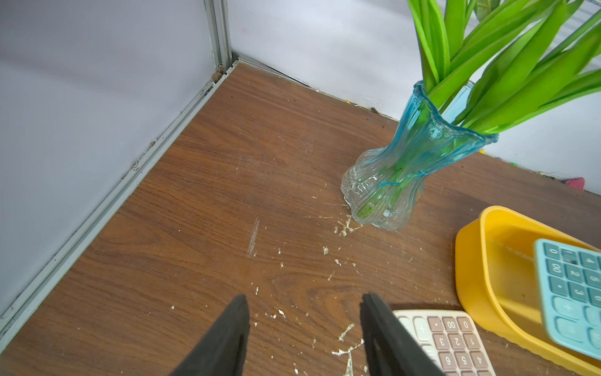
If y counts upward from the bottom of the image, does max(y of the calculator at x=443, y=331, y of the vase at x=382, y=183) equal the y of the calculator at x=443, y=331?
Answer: No.
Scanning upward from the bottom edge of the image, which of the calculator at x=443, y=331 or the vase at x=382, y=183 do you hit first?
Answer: The calculator.
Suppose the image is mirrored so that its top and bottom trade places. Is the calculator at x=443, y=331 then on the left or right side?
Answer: Right.
